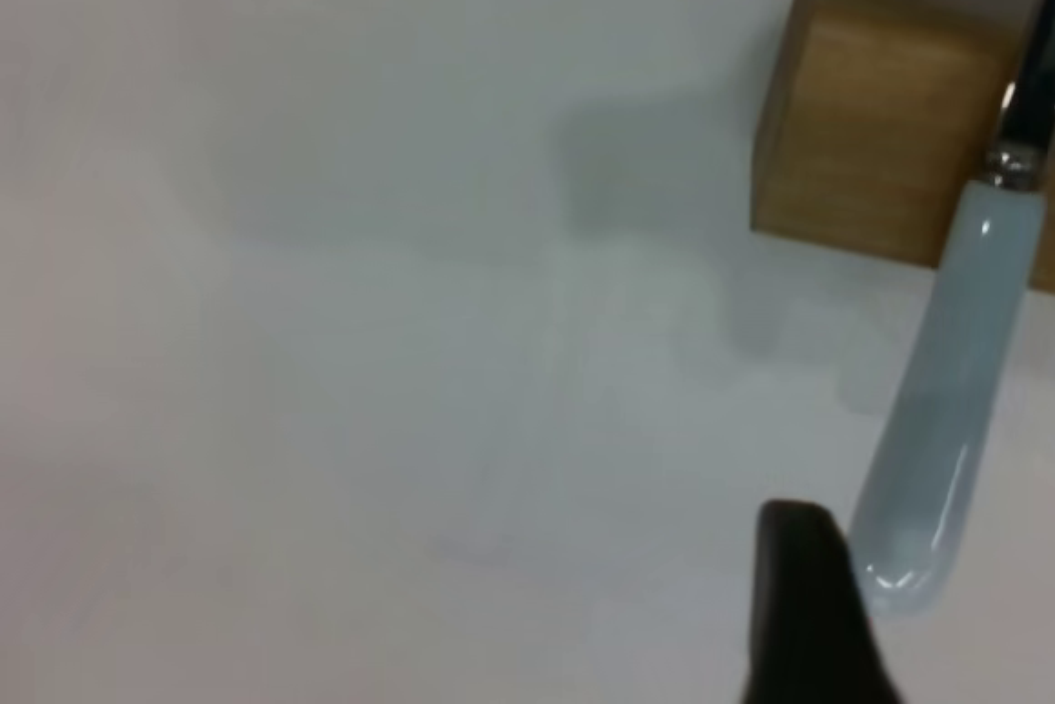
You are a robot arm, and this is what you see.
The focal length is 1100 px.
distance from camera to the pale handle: 14.3 cm.
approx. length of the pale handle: 5.8 cm.
